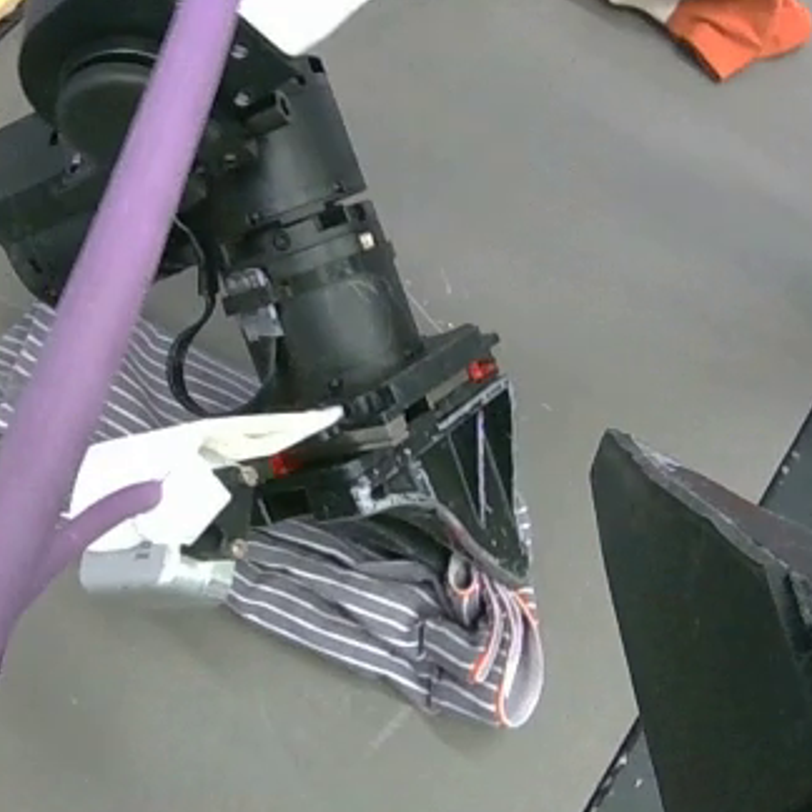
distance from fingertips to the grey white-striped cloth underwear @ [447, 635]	242 millimetres
